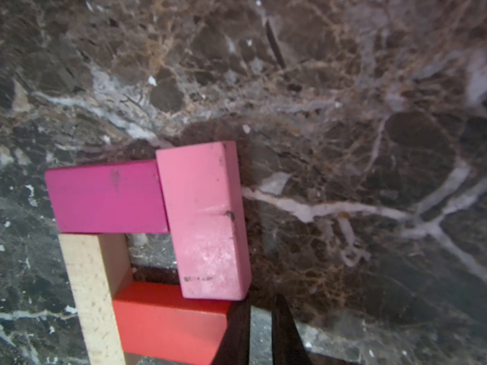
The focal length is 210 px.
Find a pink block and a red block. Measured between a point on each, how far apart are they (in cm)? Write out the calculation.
Pink block: at (199, 172), depth ≈ 7.7 cm
Red block: at (169, 327), depth ≈ 9.5 cm
Offset in the image plane ≈ 6.9 cm
Depth offset = 9.5 - 7.7 = 1.8 cm
Total distance = √(offset in the image plane² + depth offset²) = √(6.9² + 1.8²) = 7.1 cm
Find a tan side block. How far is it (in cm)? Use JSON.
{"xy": [96, 257], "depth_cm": 9.7}
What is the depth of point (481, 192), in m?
0.07
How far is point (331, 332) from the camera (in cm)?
9.6
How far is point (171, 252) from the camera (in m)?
0.10
